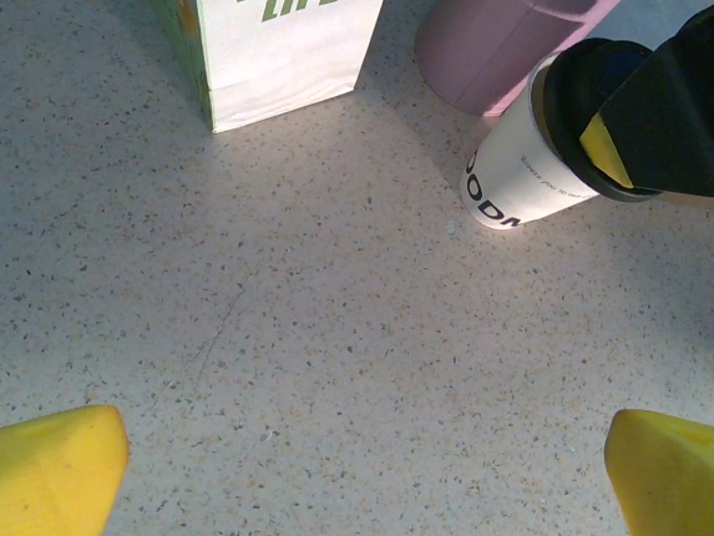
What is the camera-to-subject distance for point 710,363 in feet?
1.265

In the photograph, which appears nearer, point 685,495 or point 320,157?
point 685,495

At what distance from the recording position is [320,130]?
0.348 metres

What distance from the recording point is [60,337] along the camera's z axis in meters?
0.272

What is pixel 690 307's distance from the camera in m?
0.395

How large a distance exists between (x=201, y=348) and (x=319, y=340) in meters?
0.072

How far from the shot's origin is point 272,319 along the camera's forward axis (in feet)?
1.000

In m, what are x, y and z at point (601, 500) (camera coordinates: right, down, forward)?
(0.167, 0.158, 0.331)

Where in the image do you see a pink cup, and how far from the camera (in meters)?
(520,14), 0.291 meters

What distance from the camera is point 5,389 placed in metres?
0.259

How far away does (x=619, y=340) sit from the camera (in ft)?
1.208

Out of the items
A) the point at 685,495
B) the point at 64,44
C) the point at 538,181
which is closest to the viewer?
the point at 685,495

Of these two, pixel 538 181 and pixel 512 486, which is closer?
pixel 538 181

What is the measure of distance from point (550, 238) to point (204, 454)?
0.287 meters

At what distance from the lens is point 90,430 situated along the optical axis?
0.276 ft

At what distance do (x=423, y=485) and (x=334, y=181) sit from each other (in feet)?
0.680

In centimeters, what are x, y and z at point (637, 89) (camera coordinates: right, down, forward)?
(10.7, -6.8, 18.1)

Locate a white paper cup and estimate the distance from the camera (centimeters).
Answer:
(526, 172), 28.5 centimeters

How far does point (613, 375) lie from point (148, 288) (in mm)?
330
